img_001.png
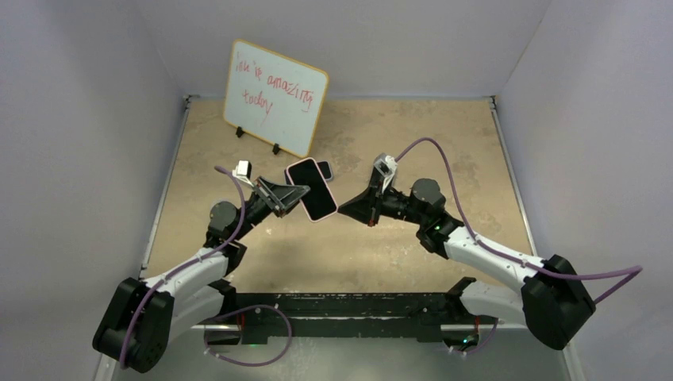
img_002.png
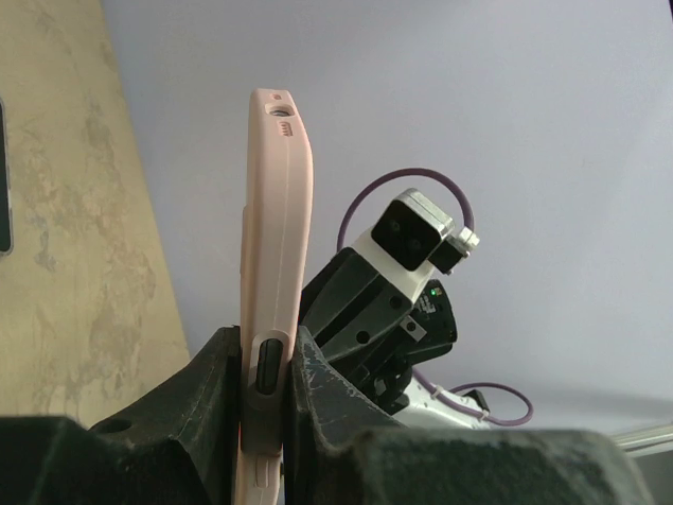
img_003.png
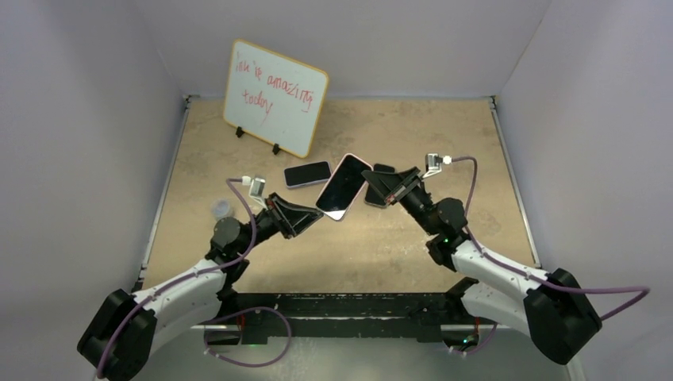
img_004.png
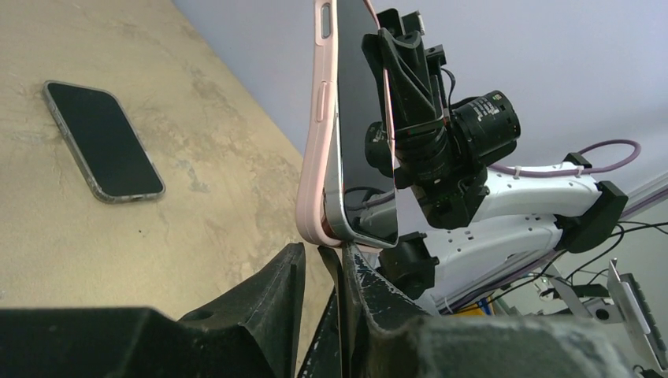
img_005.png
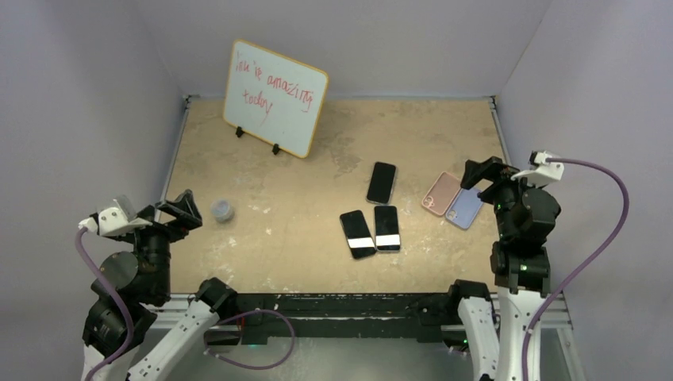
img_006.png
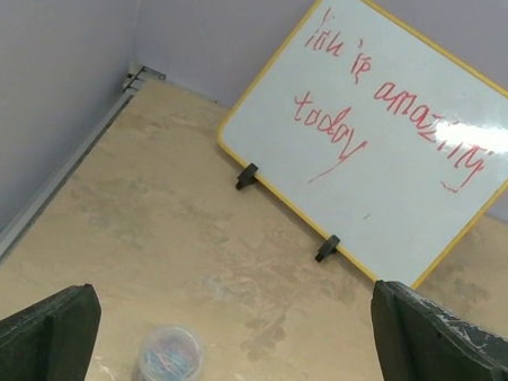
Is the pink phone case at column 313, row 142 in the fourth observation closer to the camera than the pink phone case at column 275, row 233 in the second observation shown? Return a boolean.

false

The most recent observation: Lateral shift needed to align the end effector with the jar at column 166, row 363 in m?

left by 0.080 m

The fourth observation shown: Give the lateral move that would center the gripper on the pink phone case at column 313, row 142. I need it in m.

left by 0.002 m

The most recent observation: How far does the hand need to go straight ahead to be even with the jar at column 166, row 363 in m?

0.116 m

